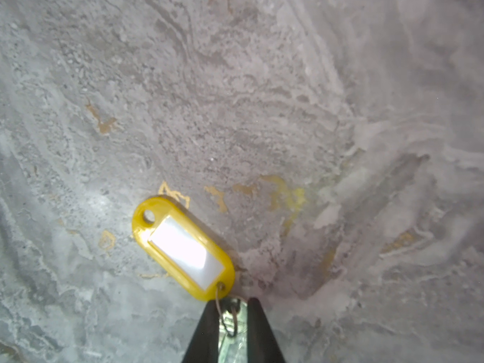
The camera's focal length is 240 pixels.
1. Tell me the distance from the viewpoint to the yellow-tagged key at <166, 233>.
97 millimeters.
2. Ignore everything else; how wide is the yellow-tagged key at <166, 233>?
22 millimeters.
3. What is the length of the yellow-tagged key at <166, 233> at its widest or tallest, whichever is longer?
50 millimeters.
